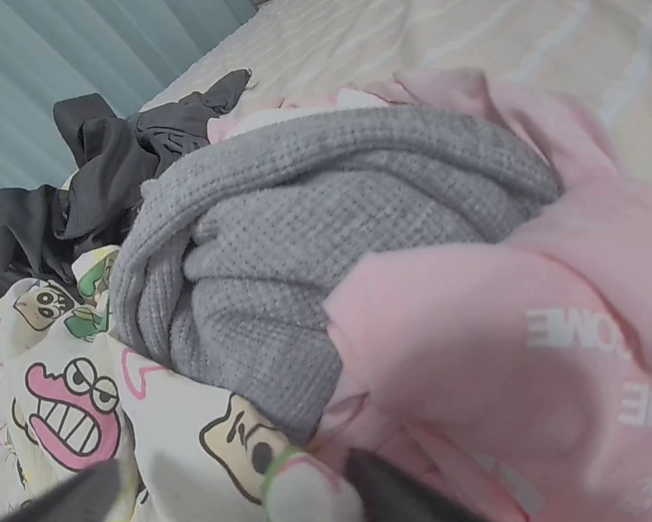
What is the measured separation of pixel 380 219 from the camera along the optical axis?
0.086m

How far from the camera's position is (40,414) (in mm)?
90

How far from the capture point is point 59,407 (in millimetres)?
94

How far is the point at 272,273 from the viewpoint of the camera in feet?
0.282

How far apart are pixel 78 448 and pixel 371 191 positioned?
0.141m

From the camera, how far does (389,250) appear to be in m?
0.083

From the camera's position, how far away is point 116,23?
0.840 m

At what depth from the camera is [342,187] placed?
0.089 m

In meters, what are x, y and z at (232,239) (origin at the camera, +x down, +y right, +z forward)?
(-0.006, -0.026, 0.090)

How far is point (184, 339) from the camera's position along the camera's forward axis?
100mm

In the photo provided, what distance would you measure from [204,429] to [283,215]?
0.213 ft

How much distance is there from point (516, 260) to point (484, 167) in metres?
0.033

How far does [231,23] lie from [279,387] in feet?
4.785

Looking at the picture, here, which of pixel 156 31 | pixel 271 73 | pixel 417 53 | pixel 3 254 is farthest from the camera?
pixel 156 31

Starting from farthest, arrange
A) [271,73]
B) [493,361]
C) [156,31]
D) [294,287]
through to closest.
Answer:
[156,31] → [271,73] → [294,287] → [493,361]

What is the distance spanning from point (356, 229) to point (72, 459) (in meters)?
0.135

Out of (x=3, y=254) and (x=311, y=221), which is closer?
(x=311, y=221)

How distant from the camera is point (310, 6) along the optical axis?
62.7 centimetres

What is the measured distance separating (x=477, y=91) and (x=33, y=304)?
233 mm

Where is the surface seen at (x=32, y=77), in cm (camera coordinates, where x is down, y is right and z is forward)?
(-65.4, -90.3, 72.1)

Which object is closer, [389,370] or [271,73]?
[389,370]

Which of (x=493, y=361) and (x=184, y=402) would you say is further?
(x=184, y=402)

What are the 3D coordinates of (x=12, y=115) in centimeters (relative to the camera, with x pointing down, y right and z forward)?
(-53.4, -99.0, 71.8)
